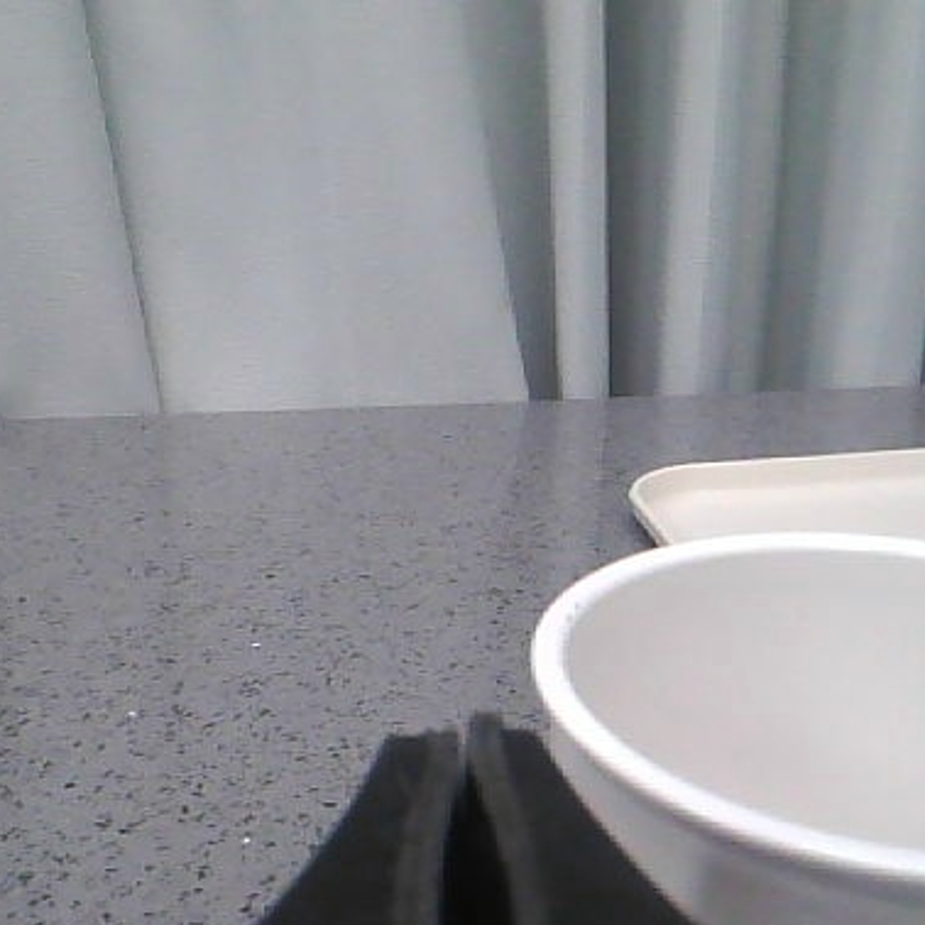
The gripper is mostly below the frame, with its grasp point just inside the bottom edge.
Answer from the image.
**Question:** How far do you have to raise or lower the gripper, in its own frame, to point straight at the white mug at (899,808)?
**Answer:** 4.2 cm down

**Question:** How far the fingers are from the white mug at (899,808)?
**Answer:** 11.6 cm

